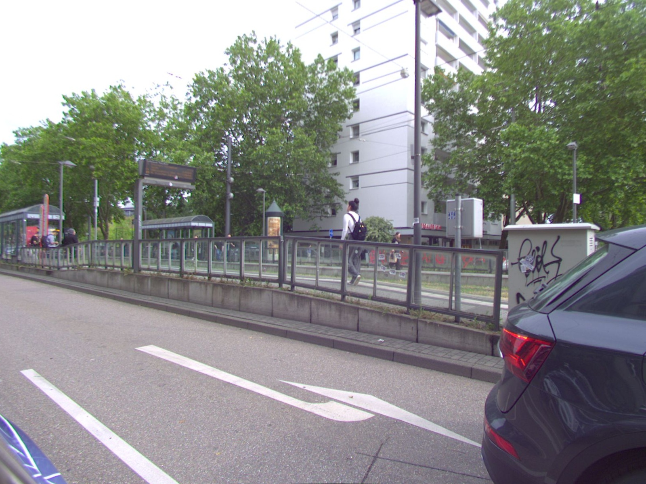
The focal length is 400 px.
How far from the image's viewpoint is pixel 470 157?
32286mm

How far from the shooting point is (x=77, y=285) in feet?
45.3

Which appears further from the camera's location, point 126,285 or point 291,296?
point 126,285

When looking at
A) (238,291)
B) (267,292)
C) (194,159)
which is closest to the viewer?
(267,292)

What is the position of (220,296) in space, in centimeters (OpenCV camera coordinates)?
(-211, 109, 843)

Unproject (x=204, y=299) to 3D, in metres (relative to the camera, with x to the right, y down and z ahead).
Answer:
(-2.56, 1.20, 8.86)

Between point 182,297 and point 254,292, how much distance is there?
276 centimetres

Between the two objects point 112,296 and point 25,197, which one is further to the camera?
point 25,197

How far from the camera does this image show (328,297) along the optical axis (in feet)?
21.4

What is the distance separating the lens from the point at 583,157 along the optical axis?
24.2 meters

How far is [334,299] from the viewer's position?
630 cm

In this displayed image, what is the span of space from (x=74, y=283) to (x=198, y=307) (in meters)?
8.71

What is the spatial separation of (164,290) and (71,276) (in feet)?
24.0

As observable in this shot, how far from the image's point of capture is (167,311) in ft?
29.5

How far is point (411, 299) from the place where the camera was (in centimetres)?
638

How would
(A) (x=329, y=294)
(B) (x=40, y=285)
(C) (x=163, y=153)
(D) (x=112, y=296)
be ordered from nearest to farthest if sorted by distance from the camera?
(A) (x=329, y=294) < (D) (x=112, y=296) < (B) (x=40, y=285) < (C) (x=163, y=153)

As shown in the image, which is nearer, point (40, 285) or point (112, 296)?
point (112, 296)

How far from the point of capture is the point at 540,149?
23.7m

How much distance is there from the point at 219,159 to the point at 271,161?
7.82 m

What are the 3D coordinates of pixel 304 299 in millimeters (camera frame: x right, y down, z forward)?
(-304, 928, 6703)

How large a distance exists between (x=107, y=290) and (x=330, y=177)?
35.4 metres

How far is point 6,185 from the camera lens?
193 ft

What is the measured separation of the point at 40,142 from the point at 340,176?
39200 mm
